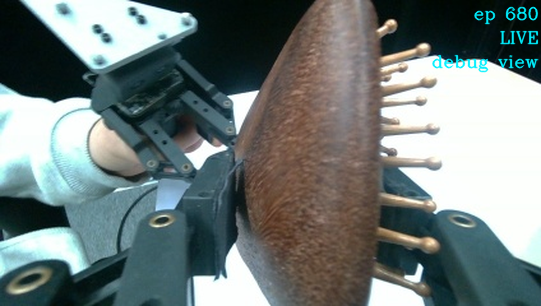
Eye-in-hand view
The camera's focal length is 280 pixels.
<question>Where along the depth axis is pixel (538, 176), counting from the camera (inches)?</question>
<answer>11.2 inches</answer>
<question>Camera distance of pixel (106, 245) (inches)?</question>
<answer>47.7 inches</answer>
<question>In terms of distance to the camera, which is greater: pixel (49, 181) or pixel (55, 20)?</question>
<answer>pixel (49, 181)</answer>
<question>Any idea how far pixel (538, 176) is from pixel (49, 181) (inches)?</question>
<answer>19.2 inches</answer>
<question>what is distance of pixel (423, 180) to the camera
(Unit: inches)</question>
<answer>11.5 inches</answer>
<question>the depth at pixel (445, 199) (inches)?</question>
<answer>10.7 inches</answer>
